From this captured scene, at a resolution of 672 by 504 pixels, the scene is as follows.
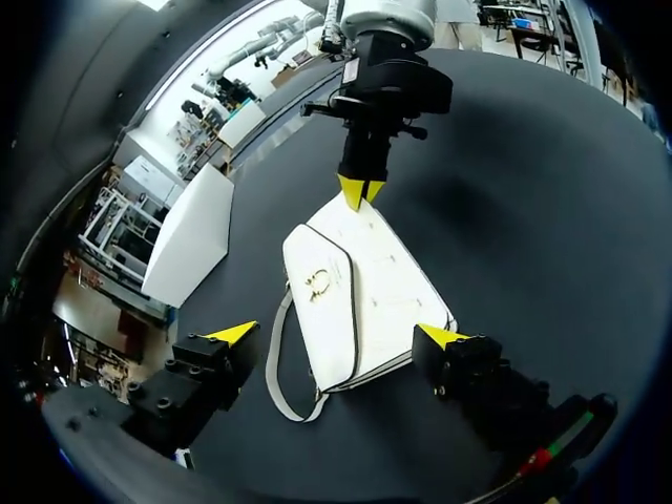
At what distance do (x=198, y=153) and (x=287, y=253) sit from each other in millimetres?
5590

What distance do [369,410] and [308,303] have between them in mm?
132

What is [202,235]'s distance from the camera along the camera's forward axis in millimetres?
461

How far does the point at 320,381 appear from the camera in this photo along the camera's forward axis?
0.177m

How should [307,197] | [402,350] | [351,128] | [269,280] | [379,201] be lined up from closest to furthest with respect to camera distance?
1. [402,350]
2. [351,128]
3. [379,201]
4. [269,280]
5. [307,197]

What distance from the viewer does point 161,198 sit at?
136.43 inches

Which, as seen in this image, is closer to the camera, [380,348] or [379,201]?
[380,348]

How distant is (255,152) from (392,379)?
95.4 centimetres

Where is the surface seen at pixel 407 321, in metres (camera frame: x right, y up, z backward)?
(0.056, -0.055, -0.159)

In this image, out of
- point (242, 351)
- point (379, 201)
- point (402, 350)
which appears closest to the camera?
point (242, 351)

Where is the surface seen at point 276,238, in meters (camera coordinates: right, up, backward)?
(-0.112, 0.022, -0.414)

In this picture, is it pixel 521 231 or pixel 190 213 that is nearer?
pixel 521 231

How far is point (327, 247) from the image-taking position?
24.2 cm

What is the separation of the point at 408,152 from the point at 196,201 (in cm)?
52.5

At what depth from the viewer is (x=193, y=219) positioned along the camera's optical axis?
45.7 centimetres

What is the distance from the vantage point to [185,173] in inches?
169.87

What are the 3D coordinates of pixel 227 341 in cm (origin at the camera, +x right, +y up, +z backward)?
(-4.5, -3.8, -7.9)

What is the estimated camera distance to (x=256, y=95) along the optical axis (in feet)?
12.586

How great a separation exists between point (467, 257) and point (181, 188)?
18.329 feet

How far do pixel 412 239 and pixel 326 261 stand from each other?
0.108 meters

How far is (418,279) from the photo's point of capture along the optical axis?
0.170m

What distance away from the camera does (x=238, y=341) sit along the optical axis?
8.8 cm
